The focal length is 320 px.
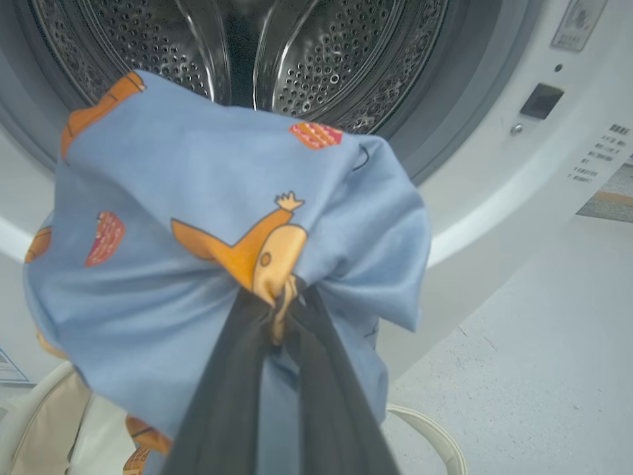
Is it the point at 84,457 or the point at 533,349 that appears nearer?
the point at 84,457

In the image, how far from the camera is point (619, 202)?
137.1 centimetres

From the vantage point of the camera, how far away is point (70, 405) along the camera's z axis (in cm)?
30.6

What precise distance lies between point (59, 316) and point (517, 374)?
812mm

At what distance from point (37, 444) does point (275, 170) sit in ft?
1.193

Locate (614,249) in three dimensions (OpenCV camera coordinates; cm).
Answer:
(103.4, 4.0, 117.7)

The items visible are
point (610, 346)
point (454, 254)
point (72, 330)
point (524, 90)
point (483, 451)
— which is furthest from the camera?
point (610, 346)

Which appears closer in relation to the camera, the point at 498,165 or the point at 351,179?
the point at 351,179

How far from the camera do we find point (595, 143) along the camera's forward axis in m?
0.245

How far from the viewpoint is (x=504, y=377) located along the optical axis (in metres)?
0.674

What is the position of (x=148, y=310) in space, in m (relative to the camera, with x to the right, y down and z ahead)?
(-0.050, 0.022, 0.092)

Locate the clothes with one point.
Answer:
[209,198]

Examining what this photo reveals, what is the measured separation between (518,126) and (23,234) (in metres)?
0.397

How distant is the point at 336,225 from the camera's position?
0.303ft

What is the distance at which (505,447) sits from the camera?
571 millimetres

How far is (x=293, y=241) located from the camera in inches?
3.32

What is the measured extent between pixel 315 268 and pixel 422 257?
3.4 cm

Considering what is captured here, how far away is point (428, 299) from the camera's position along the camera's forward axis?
1.217 ft
